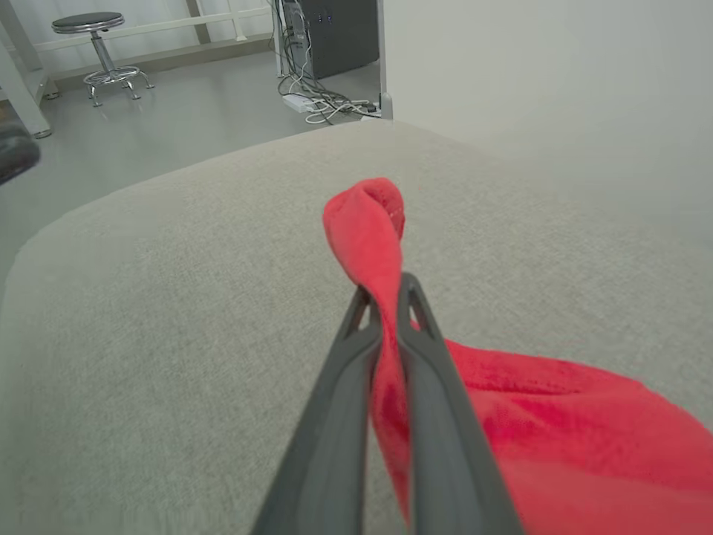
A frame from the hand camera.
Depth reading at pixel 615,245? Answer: 263 mm
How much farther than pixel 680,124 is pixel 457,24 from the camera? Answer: 263 mm
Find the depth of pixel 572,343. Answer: 192 mm
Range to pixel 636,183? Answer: 504 mm
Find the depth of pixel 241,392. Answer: 197 mm
